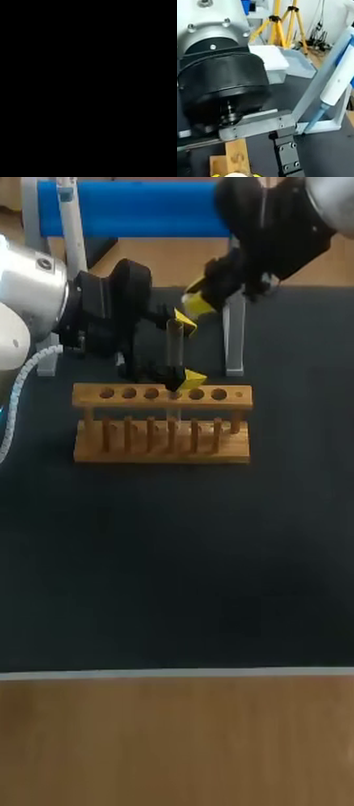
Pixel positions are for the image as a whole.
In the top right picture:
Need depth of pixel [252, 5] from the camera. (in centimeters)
177.6
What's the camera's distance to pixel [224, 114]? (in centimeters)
13.4
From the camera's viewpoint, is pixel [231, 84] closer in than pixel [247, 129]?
yes
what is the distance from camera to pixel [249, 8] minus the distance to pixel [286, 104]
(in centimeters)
126.1
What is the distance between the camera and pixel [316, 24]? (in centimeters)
255.6
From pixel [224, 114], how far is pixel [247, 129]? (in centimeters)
4.2
